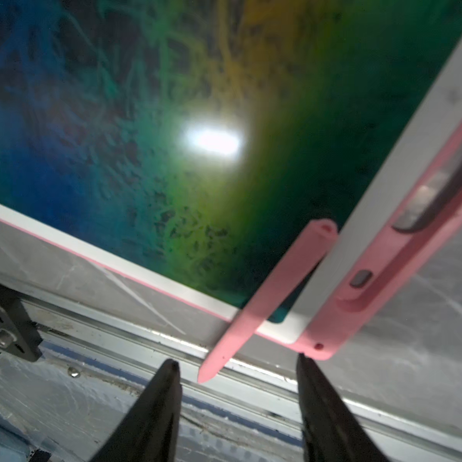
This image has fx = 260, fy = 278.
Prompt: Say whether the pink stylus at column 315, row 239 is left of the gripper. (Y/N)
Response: N

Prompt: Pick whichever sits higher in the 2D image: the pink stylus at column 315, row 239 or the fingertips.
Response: the pink stylus at column 315, row 239

